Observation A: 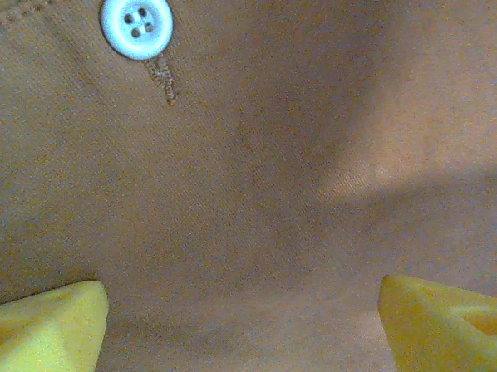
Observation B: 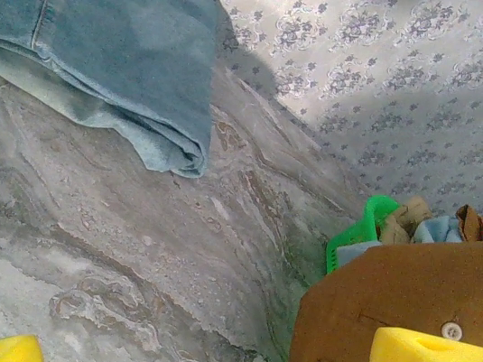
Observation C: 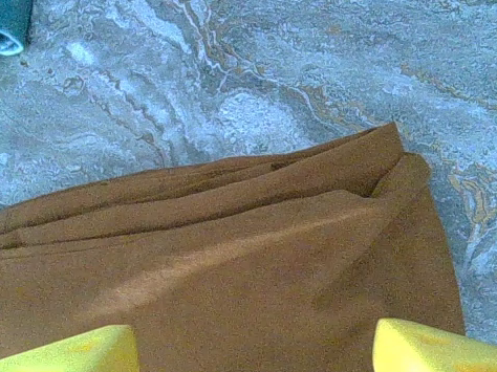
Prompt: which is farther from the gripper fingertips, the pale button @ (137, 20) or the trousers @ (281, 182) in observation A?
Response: The pale button.

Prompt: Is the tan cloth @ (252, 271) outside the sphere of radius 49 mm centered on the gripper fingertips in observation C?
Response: Yep.

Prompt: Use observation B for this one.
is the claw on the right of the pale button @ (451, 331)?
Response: Nope.

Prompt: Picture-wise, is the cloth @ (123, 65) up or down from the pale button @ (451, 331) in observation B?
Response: Up.

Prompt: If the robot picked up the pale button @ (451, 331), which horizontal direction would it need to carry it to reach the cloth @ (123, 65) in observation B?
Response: Left.

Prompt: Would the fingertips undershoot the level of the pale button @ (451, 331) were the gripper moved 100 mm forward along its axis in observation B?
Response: Yep.

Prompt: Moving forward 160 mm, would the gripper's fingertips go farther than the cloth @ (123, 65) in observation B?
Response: Nope.

